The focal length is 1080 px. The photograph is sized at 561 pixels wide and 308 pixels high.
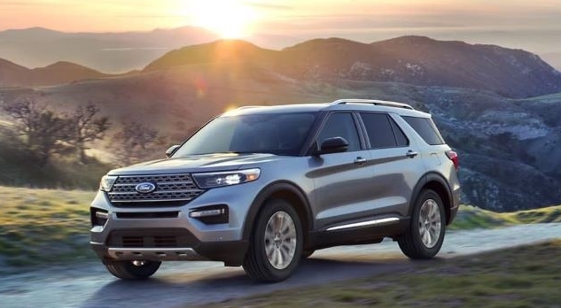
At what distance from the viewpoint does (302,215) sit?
11.6 metres

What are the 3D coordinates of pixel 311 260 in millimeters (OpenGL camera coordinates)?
(400, -1377, -13901)

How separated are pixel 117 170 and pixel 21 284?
1.78 m

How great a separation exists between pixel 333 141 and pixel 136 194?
87.3 inches

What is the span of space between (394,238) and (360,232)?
44.6 inches

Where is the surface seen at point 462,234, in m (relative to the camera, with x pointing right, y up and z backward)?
(3.09, -1.37, -18.40)

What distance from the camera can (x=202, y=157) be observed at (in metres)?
11.8

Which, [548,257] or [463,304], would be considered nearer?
[463,304]

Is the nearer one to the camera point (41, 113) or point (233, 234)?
point (233, 234)

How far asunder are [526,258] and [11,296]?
589 cm

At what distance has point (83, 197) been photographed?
20.3 metres

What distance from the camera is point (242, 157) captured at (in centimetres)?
1151

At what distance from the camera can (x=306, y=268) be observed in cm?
1288

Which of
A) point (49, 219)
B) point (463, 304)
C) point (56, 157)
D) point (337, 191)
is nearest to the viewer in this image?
point (463, 304)

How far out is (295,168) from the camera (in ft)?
37.6

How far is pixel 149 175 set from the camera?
36.2 feet

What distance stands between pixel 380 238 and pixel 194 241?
300 cm

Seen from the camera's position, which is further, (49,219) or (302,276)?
(49,219)

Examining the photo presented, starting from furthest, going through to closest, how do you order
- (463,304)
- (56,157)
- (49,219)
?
(56,157)
(49,219)
(463,304)

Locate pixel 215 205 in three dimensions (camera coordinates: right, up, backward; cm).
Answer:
(-64, -51, -1063)

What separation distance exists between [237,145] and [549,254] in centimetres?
404

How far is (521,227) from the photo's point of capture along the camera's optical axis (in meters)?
18.6

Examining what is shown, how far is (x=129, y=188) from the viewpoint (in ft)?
36.5
